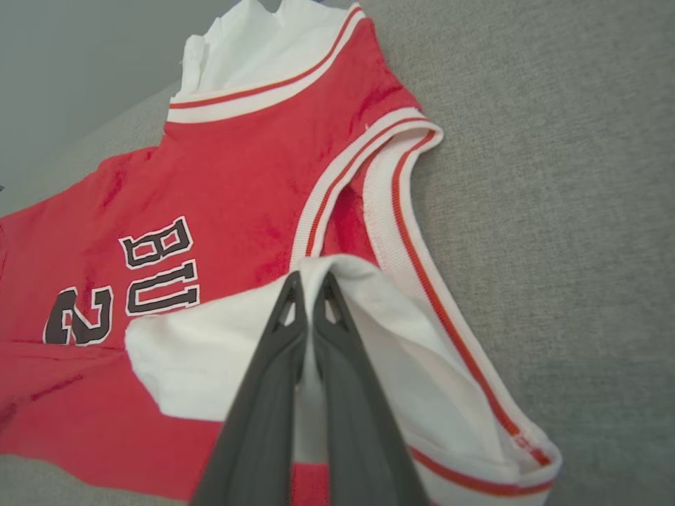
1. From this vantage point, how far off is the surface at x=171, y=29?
0.503 meters, roughly.
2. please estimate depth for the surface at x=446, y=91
It's roughly 0.160 meters from the lens.
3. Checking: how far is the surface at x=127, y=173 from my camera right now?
The camera is 0.241 meters from the surface at x=127, y=173.
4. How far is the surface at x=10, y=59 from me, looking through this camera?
Estimated at 0.478 meters.
